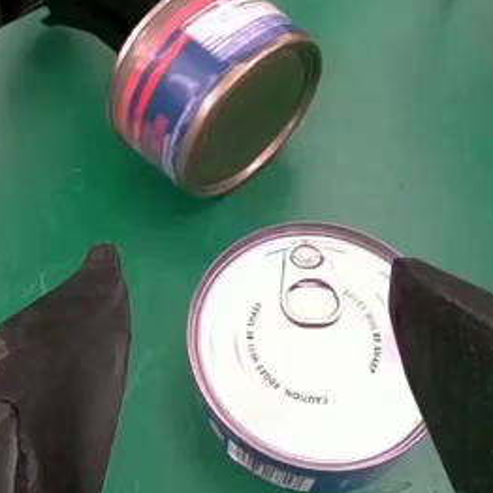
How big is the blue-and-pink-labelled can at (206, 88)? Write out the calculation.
Actual span ≈ 7.4 cm
Endpoints: (147, 161), (274, 6)
Span in pixels = √((274 - 147)² + (161 - 6)²) = 200 px
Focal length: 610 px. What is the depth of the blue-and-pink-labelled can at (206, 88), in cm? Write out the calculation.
Depth = focal length × actual span / span in pixels = 610 × 7.4 / 200 = 22.6 cm
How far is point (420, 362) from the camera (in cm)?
9.2
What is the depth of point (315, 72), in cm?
25.2
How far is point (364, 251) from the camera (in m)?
0.222
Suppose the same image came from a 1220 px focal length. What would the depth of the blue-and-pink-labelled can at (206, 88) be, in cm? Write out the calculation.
Depth = focal length × actual span / span in pixels = 1220 × 7.4 / 200 = 45.1 cm
